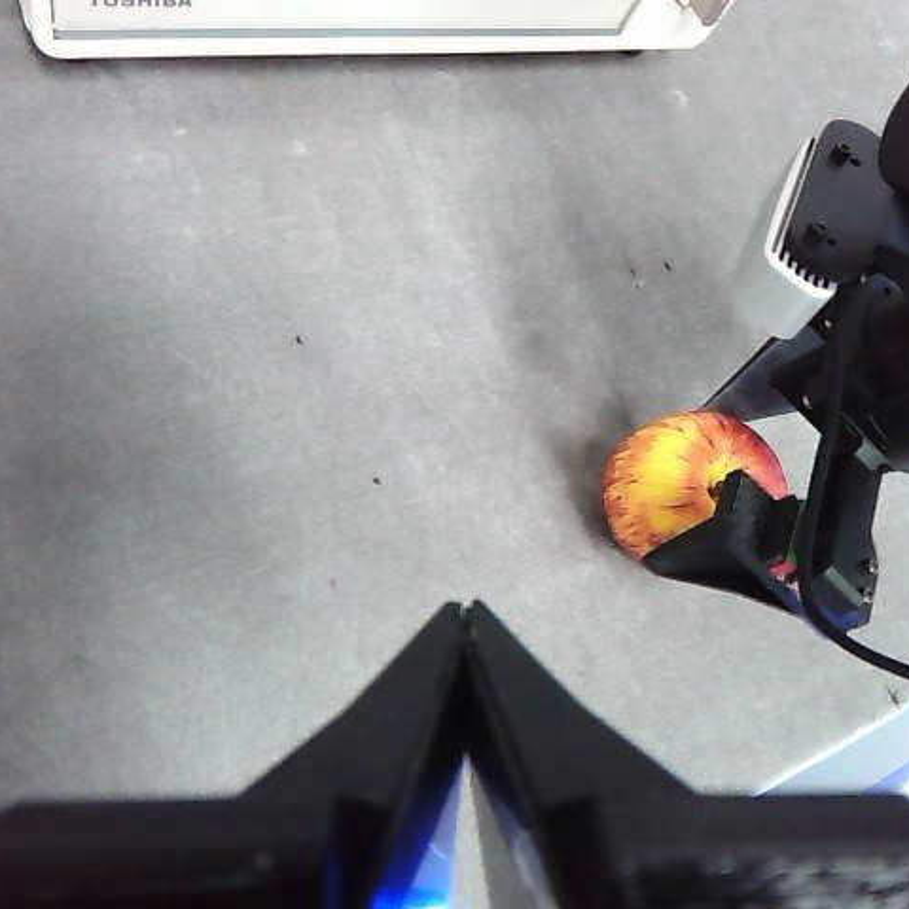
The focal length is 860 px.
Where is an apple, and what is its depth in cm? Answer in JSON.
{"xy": [665, 474], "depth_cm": 35.3}
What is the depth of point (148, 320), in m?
0.36
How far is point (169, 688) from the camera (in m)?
0.31
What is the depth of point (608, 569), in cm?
39.2
